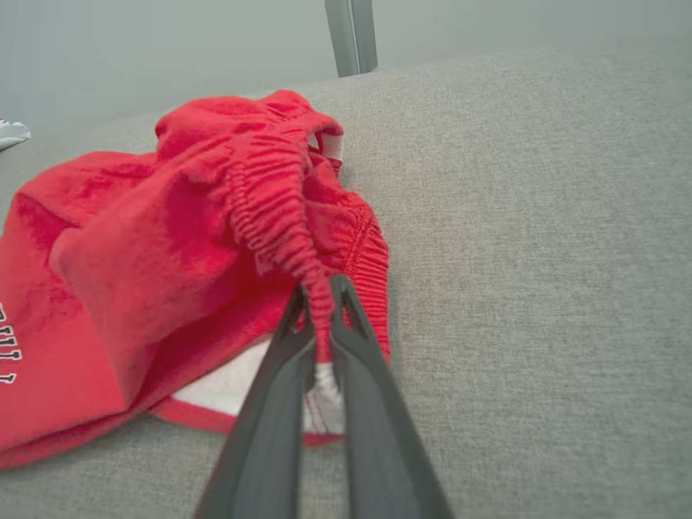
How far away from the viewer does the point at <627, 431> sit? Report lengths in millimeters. approximately 125 mm
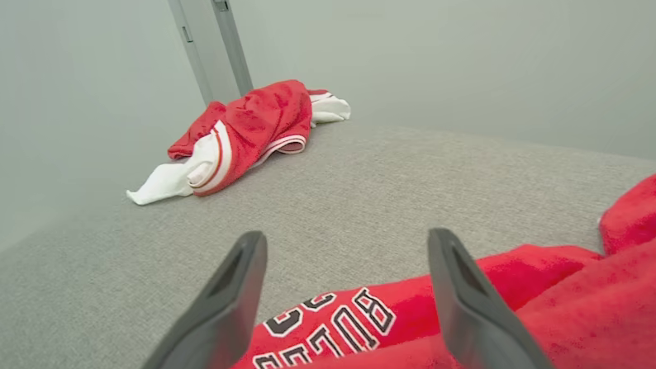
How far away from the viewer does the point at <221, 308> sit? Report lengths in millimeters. approximately 81 mm
